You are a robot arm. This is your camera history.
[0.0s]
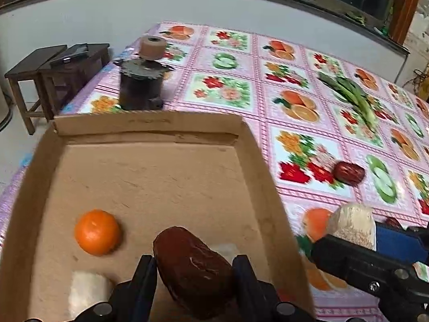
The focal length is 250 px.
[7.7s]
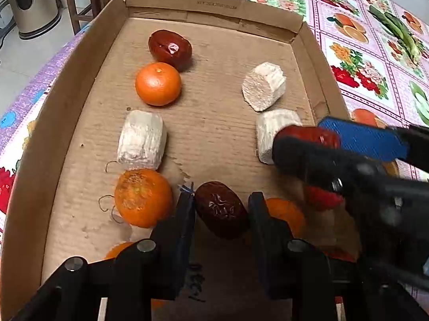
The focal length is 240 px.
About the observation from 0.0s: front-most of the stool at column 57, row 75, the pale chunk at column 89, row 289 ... pale chunk
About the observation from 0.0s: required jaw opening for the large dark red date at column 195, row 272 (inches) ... 1
